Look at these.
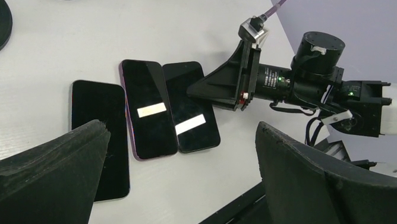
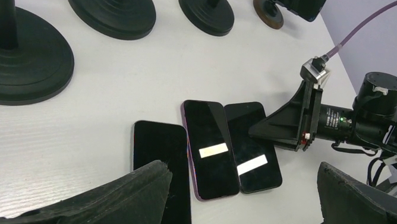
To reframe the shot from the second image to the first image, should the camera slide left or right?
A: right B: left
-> A
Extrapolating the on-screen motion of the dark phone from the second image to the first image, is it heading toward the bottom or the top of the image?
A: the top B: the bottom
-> A
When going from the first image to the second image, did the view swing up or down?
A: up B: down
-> A
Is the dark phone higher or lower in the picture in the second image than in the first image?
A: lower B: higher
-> A
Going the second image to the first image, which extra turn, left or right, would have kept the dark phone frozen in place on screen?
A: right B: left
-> B
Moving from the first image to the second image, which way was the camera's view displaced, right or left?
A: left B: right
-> A
